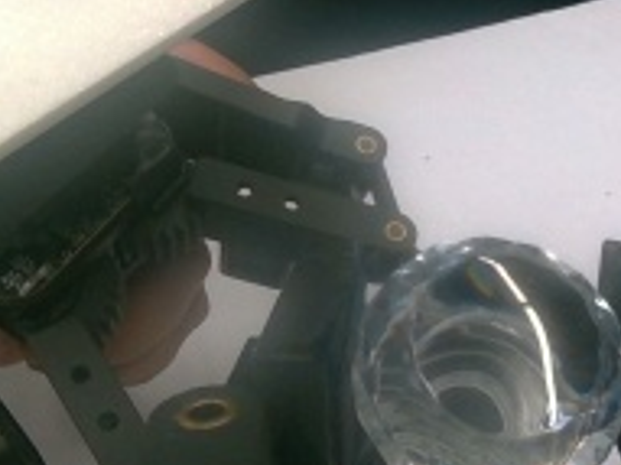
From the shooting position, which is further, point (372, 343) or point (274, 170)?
point (274, 170)

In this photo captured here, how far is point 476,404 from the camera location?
0.283 feet

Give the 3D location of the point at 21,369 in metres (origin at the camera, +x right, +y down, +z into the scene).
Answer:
(-0.113, 0.055, 0.298)

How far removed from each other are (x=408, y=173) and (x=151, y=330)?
0.209 m

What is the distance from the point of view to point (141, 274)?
17.2 centimetres

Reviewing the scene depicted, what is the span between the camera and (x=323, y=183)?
171 millimetres

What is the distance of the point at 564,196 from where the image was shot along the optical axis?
334 millimetres

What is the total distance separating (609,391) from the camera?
80 mm

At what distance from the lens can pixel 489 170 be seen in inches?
14.03

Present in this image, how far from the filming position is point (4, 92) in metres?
0.096

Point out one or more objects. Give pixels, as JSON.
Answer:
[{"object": "clear knob", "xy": [489, 372]}]

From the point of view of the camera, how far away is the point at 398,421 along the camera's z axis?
8.4 centimetres

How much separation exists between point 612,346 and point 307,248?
90 mm

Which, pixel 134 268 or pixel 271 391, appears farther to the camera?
pixel 134 268

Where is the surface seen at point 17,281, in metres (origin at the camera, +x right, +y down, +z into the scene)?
(-0.051, 0.009, 0.135)

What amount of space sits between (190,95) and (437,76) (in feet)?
1.006

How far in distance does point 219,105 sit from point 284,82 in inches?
11.78

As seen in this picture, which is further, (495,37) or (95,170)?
(495,37)
